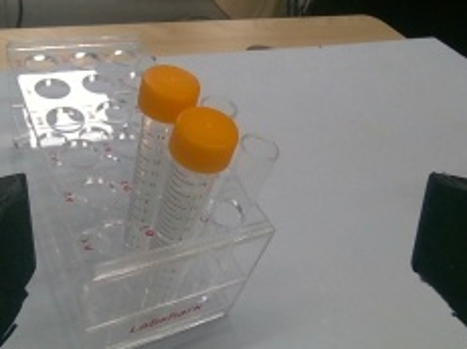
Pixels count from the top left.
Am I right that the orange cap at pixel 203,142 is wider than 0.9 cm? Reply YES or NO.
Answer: YES.
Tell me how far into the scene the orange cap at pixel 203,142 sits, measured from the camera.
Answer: 13.3 cm.
